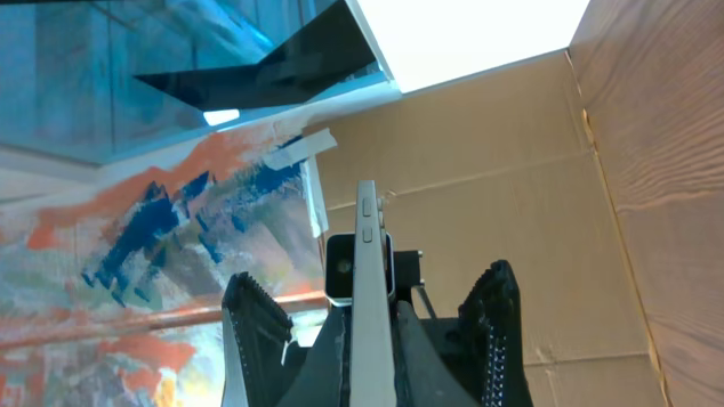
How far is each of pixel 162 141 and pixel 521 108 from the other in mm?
968

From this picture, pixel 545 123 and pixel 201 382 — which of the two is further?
pixel 201 382

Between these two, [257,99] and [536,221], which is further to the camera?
[257,99]

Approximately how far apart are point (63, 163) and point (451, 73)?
3.696 ft

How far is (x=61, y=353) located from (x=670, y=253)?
1532 mm

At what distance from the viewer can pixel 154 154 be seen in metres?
1.073

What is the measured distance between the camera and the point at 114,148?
1.173 metres

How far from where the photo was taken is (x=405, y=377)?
2.67 inches

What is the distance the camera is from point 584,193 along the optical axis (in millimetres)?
715

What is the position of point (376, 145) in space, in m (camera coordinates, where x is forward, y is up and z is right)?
(0.864, 0.136, 0.034)

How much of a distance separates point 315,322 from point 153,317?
49.6 cm

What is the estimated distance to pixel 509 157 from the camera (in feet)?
2.518

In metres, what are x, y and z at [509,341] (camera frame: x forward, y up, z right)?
(0.115, -0.043, 0.046)

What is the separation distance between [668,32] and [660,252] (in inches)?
12.35

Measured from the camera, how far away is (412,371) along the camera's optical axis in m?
0.067

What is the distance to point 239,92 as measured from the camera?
891 mm

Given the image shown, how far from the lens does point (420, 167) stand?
827 millimetres

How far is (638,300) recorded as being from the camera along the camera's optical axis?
667 millimetres

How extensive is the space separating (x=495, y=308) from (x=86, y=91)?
1.760 m

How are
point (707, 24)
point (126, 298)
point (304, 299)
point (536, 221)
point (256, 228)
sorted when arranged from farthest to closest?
point (126, 298) > point (256, 228) > point (304, 299) > point (536, 221) > point (707, 24)

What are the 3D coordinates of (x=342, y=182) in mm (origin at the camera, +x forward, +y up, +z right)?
(884, 49, -47)

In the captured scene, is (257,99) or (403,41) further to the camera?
(257,99)

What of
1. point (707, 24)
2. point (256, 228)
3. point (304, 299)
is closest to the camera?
point (707, 24)
